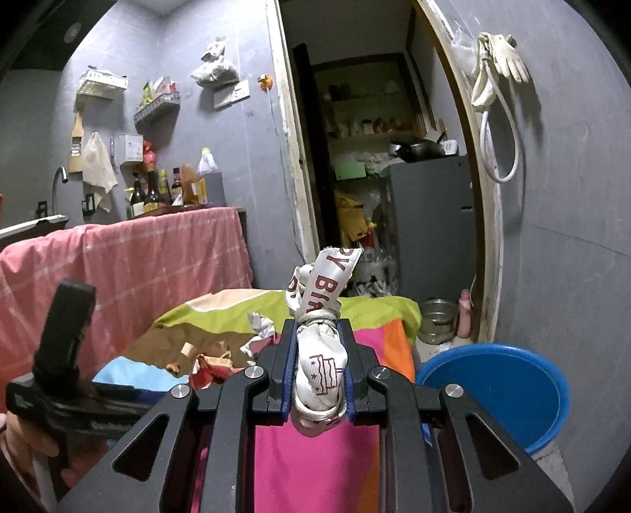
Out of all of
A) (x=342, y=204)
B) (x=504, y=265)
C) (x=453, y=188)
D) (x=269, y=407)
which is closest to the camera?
(x=269, y=407)

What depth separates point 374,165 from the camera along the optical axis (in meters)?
1.839

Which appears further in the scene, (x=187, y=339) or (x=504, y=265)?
(x=504, y=265)

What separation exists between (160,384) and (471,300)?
3.854 feet

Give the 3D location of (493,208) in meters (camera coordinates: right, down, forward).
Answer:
(0.656, -0.200, 0.688)

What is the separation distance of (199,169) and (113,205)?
0.450m

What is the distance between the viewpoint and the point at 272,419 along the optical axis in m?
0.066

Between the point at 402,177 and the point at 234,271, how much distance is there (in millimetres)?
867

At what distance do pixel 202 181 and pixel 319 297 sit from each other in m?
0.795

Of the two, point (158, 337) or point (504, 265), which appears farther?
point (504, 265)

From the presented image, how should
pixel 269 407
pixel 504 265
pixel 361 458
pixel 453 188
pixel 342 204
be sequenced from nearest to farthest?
pixel 269 407
pixel 361 458
pixel 504 265
pixel 453 188
pixel 342 204

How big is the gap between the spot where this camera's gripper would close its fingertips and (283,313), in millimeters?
326

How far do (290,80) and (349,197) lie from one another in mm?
1085

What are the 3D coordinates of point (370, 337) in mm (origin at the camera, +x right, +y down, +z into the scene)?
(74, 96, 295)

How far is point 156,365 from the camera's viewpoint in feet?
0.946

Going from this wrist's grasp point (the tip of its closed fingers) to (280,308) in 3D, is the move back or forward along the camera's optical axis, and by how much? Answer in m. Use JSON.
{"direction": "forward", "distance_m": 0.340}

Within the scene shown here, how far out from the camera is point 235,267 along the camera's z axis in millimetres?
779

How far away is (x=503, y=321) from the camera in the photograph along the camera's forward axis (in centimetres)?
76.1

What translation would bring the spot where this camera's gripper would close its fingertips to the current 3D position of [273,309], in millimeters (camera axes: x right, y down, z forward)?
(-80, 54, 341)

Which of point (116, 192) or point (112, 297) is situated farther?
point (116, 192)

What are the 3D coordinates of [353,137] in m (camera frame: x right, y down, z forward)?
(0.348, -1.083, 1.881)

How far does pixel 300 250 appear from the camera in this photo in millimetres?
900

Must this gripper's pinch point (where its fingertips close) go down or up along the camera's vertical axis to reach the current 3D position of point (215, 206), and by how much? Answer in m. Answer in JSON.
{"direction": "up", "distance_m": 0.232}

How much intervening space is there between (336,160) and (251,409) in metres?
2.109

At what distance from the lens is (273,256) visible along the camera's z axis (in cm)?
92.3

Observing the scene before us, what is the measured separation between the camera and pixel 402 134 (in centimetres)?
177.3

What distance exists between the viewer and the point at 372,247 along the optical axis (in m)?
1.733
